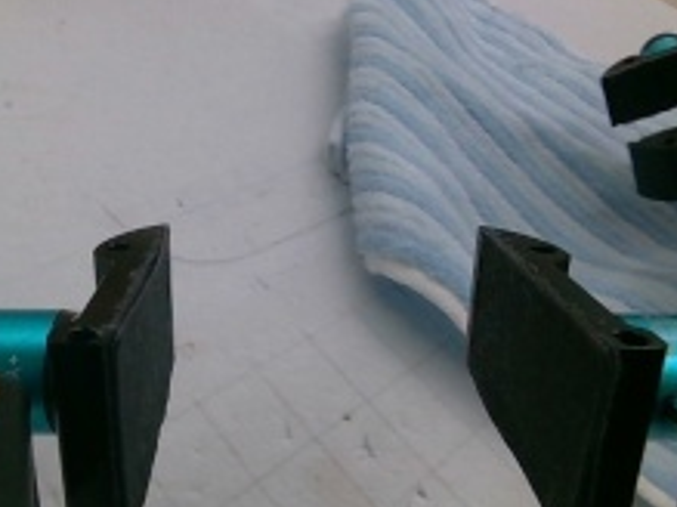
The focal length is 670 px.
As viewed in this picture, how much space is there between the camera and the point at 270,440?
0.539 feet

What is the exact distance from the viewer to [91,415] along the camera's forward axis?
70 mm

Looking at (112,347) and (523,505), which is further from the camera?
(523,505)

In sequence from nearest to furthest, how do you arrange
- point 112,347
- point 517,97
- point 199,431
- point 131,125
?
point 112,347 < point 199,431 < point 131,125 < point 517,97

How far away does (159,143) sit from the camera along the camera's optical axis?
0.752 feet

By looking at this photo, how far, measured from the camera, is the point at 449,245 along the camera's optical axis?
0.715ft

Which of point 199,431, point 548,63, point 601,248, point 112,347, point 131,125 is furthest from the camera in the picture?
point 548,63

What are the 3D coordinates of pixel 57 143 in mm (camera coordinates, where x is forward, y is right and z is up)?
(213, -94, 36)

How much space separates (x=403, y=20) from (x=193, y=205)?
15.4 centimetres

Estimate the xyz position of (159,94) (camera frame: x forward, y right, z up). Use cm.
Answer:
(24.9, -6.9, 6.1)

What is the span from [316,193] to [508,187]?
75 millimetres

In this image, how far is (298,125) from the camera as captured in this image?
0.263 m

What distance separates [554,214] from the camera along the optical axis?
262mm

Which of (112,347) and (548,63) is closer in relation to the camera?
(112,347)

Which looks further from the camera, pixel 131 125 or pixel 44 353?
pixel 131 125

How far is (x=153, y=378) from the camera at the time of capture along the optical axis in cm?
8.6

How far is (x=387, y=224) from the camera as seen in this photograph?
212 mm

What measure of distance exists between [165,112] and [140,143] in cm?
2.2

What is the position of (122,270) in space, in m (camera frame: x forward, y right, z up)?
(0.085, -0.028, -0.002)

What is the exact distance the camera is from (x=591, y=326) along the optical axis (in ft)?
0.253

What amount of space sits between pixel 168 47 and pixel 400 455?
0.191 meters

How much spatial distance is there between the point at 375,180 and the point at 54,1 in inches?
6.46
